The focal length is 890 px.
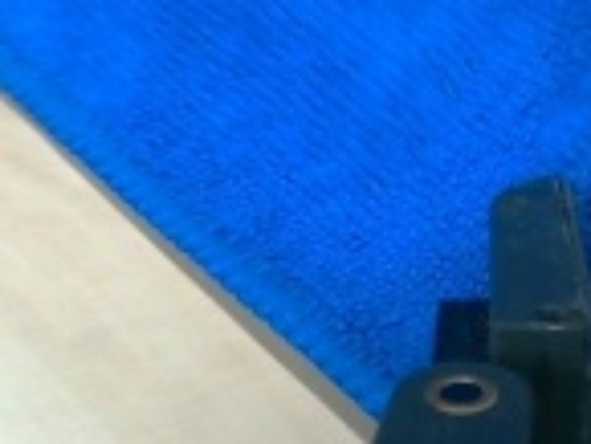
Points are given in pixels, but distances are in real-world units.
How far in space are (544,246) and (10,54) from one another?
82 millimetres

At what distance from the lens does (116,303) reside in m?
0.130

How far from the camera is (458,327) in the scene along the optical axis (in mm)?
85

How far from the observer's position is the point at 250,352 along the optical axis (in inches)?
4.70

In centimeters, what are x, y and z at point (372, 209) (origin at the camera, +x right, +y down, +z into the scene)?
(0.9, -0.1, 10.2)

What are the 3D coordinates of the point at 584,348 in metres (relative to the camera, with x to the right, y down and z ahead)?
(0.024, 0.010, 0.070)

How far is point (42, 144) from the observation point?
5.22 inches

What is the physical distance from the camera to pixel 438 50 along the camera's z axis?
0.360 feet

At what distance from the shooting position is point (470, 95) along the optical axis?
0.105 metres

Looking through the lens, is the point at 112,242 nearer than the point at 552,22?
No

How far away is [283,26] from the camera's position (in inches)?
4.66

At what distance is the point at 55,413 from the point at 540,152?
0.239 feet

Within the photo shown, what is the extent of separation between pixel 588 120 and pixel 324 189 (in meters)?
0.032

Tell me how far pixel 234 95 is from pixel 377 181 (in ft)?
0.076

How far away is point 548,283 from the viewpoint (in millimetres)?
76

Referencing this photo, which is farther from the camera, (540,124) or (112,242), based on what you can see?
(112,242)

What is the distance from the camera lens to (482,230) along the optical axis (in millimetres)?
96

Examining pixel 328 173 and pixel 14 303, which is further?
pixel 14 303

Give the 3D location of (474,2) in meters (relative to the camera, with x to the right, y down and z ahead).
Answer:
(0.023, -0.028, 0.112)

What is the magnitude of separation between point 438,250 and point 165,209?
1.43 inches
